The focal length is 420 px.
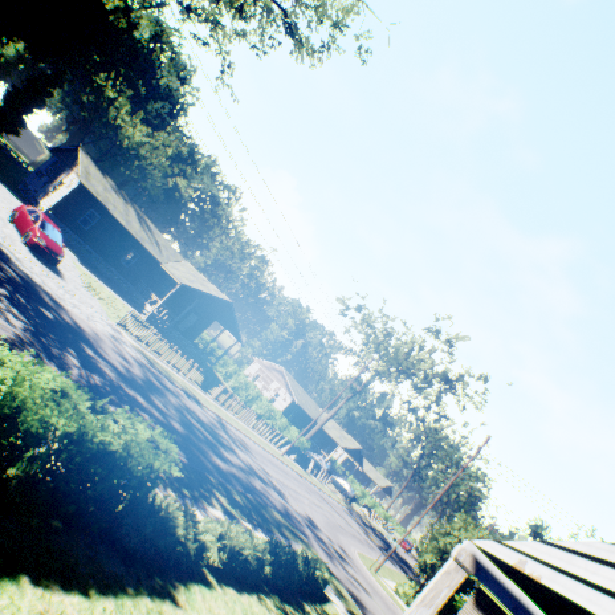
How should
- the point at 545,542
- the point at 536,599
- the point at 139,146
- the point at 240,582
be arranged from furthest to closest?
the point at 139,146
the point at 240,582
the point at 536,599
the point at 545,542

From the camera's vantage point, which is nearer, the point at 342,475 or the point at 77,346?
the point at 77,346

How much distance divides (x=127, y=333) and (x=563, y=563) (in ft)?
80.6

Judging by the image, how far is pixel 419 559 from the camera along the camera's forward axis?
91.0ft

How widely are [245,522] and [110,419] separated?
29.8ft

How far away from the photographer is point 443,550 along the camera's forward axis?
27.2m

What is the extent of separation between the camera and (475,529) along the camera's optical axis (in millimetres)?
27965

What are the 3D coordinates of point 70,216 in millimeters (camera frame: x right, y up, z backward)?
(-19326, 7311, -34243)

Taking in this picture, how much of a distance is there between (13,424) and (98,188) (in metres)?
34.5

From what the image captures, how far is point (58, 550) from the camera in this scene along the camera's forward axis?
6249 millimetres

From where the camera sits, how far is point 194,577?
8.80m

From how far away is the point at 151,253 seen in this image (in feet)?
127

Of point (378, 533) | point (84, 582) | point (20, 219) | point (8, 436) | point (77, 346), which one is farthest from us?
point (378, 533)

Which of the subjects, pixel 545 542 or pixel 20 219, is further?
pixel 20 219

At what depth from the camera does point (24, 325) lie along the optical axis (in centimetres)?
1250

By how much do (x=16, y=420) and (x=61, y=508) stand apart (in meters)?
1.92

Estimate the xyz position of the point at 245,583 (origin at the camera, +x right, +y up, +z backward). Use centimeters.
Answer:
(-158, -703, -1058)

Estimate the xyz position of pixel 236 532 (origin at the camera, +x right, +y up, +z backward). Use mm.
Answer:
(-1770, -5573, -10322)

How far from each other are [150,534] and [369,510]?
200ft

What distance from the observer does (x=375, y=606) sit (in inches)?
794

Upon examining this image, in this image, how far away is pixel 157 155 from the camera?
209ft

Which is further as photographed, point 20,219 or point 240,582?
point 20,219

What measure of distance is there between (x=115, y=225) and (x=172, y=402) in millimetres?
22826
